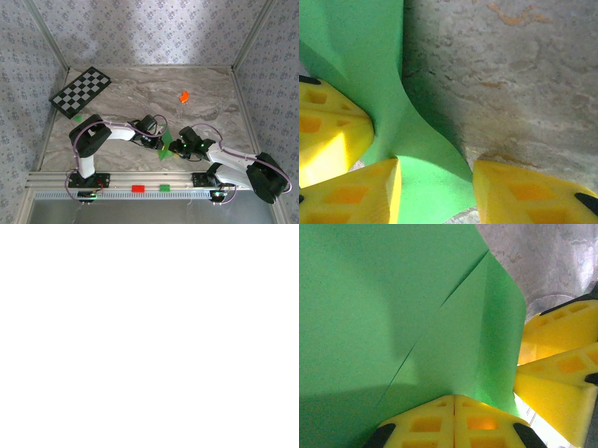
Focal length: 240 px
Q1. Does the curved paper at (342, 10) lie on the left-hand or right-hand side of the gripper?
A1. left

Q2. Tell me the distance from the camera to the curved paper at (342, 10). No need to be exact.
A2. ~0.10 metres

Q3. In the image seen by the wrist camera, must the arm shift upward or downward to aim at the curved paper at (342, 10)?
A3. up

